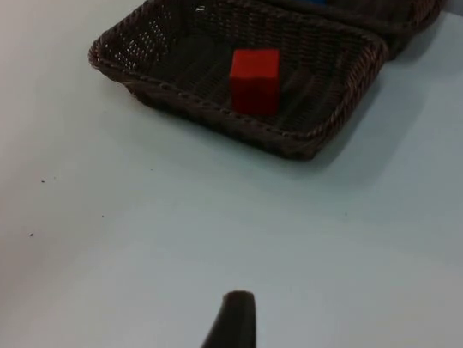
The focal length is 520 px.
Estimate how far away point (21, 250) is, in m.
0.475
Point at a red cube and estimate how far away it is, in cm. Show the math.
Pixel: (255, 66)
Endpoints: (254, 50), (254, 113)
Span in the image = 113 - 50 = 63 px
Physical span ≈ 6.7 cm
Distance = focal length × physical span / span in the image = 520 × 6.7 / 63 = 55.3 cm
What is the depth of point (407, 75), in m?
0.627
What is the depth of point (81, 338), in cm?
41.6
